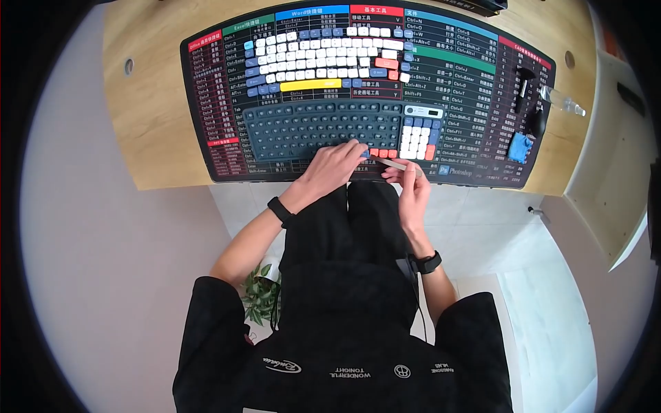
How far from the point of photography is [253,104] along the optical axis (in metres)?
0.361

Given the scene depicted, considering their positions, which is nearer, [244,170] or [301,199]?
[301,199]

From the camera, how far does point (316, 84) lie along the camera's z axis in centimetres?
33.2

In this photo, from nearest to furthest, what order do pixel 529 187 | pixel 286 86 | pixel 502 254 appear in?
1. pixel 286 86
2. pixel 529 187
3. pixel 502 254

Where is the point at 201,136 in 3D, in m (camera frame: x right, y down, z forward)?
(-0.347, -0.186, 0.406)

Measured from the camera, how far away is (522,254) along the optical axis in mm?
1555

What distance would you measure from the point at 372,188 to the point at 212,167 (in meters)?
0.499

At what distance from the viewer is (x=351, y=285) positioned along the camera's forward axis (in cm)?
41.5

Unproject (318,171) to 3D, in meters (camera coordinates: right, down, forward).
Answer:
(-0.046, -0.075, 0.381)

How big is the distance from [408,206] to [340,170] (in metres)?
0.141

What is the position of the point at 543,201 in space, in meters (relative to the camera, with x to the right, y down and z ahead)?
(1.680, -0.092, 1.154)

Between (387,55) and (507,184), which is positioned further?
(507,184)

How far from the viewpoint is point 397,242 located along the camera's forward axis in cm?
53.7

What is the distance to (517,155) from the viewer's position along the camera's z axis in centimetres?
38.4

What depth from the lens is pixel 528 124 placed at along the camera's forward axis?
328 mm

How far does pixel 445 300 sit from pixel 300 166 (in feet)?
1.408

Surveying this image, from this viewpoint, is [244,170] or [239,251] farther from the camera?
[244,170]

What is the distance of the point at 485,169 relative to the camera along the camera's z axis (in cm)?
43.4

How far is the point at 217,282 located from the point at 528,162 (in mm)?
767

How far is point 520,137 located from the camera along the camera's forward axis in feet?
1.161

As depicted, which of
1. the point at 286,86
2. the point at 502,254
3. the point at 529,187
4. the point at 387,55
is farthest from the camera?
the point at 502,254

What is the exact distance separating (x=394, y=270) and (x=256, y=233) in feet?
1.060

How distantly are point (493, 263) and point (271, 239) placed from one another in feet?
7.639
